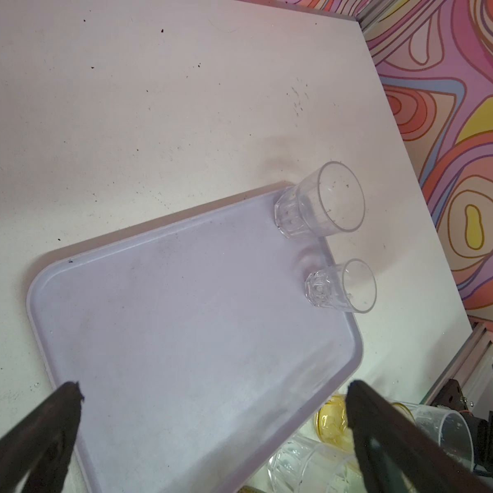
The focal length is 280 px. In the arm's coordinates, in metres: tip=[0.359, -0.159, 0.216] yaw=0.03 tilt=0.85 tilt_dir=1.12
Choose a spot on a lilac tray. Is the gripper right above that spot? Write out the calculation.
Lilac tray: at (176, 319)
Spot straight below the gripper: (114, 351)
Offset right in the picture: about 0.062 m
Offset up in the picture: about 0.028 m
Picture right, in the arm's axes = (cos(yaw), sin(yaw)) = (cos(0.03), sin(0.03)) = (1.000, 0.030)
Picture up, in the arm's axes = (-sin(yaw), cos(yaw)) = (-0.030, 1.000)
Move = offset right * picture right + offset up * picture up = 0.062 * (1.000, 0.030) + 0.028 * (-0.030, 1.000) = (0.061, 0.030) m
Goal = tip + move = (0.359, -0.159) + (0.061, 0.030) = (0.420, -0.129) m
Length of the move = sqrt(0.061^2 + 0.030^2) = 0.068 m
Lined up (within 0.02 m)? 0.068 >= 0.02, so no
